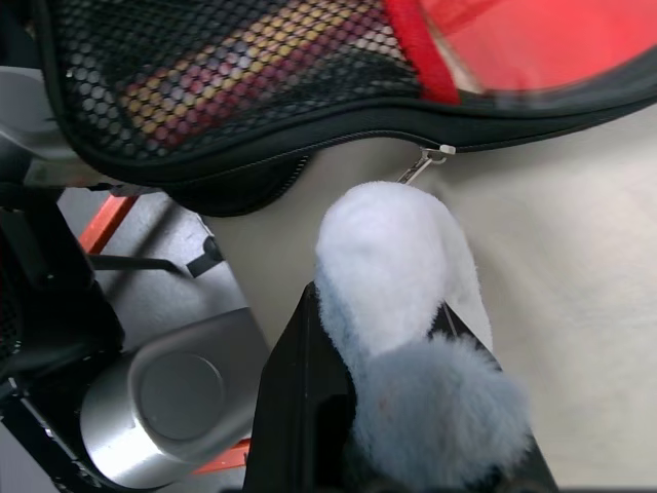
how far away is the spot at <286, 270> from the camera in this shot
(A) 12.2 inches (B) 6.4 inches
(B)
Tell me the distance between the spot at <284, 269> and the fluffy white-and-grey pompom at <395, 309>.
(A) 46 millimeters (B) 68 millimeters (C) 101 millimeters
(C)
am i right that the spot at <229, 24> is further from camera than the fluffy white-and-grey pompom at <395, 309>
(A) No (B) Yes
(B)
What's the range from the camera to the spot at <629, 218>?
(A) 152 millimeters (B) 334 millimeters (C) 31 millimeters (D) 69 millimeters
(A)
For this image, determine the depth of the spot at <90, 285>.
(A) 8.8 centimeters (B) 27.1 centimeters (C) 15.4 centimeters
(B)
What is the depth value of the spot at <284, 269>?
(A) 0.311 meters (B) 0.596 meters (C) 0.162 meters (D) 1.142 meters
(C)
